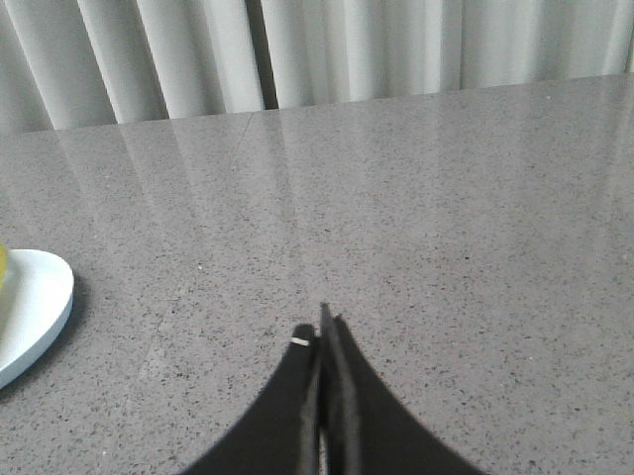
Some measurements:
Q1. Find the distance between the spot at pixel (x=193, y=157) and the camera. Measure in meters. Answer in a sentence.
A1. From the lens, the spot at pixel (x=193, y=157) is about 0.631 m away.

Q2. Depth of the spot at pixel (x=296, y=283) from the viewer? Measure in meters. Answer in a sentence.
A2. The range from the camera to the spot at pixel (x=296, y=283) is 0.387 m.

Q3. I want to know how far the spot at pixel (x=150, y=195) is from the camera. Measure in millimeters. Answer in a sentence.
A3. The spot at pixel (x=150, y=195) appears at a camera distance of 550 mm.

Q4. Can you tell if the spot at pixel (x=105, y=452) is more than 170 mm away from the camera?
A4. yes

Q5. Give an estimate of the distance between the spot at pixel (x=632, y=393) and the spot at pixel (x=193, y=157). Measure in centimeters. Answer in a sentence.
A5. A string stretched from the spot at pixel (x=632, y=393) to the spot at pixel (x=193, y=157) would measure 52.1 cm.

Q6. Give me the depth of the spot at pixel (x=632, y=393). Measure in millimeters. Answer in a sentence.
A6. From the viewpoint of this photo, the spot at pixel (x=632, y=393) is 272 mm away.

